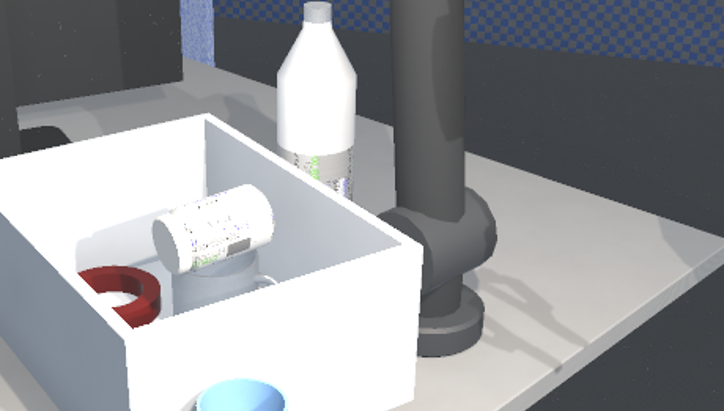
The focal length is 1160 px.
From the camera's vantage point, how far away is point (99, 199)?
1.295 meters

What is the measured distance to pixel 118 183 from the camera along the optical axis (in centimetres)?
130.2

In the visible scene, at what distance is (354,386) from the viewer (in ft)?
3.550

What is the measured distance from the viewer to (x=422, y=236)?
115.0cm

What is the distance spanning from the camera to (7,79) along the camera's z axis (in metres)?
1.560

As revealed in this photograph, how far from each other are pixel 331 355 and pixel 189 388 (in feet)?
0.479

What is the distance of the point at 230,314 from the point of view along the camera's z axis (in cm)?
95.9

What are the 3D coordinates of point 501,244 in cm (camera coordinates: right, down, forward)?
(17.1, 4.9, 144.6)

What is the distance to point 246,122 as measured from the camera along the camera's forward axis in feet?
5.884

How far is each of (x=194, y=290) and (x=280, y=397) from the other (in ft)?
0.767

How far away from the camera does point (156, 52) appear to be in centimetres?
168.3

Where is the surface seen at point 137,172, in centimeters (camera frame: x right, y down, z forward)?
(-25.5, -3.8, 131.2)

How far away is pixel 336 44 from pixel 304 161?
132 mm

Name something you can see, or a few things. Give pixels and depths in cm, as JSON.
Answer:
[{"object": "jar", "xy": [213, 229], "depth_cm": 114.0}]
